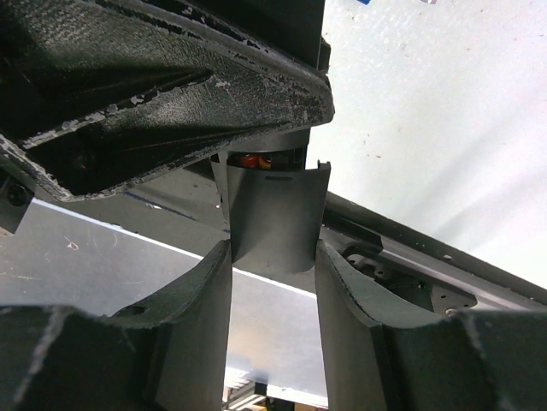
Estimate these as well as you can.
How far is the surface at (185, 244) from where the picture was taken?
Around 388 mm.
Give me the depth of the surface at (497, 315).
Around 33 mm.
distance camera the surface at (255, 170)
About 121 mm.
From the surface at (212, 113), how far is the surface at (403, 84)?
About 205 mm apart.
